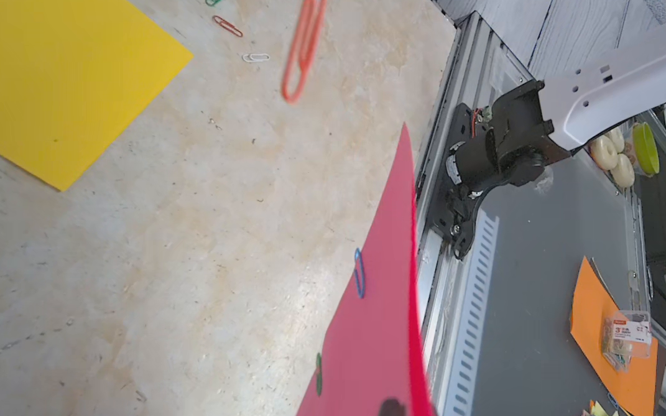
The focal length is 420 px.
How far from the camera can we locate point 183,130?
35.0cm

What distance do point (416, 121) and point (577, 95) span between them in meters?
0.197

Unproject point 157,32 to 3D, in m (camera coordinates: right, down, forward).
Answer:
(-0.140, -0.135, 0.359)

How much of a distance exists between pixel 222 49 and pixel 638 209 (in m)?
0.922

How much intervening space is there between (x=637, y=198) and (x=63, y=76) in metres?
1.052

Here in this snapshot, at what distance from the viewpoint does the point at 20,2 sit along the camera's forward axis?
31.3cm

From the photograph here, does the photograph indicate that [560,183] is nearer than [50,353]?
No

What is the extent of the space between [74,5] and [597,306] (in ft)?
2.420

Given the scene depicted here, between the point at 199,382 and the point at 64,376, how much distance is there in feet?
0.250

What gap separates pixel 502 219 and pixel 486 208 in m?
0.034

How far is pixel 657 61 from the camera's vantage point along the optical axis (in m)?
0.297

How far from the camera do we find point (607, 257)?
2.301ft

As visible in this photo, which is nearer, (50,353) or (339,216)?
(50,353)

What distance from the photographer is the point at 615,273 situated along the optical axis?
699mm

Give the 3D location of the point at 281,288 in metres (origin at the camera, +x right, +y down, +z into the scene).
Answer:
(-0.039, 0.062, 0.360)

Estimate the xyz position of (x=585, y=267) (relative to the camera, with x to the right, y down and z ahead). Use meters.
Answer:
(0.413, 0.091, 0.633)

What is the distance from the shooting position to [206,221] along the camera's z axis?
13.43 inches

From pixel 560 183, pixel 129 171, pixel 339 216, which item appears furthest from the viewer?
pixel 560 183

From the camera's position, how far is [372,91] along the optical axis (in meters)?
0.480

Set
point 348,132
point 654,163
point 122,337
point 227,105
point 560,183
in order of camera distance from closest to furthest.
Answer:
point 122,337
point 227,105
point 348,132
point 560,183
point 654,163

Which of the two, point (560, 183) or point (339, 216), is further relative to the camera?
point (560, 183)

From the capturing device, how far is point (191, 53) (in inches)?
14.57

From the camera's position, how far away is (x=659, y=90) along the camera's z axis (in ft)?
1.008
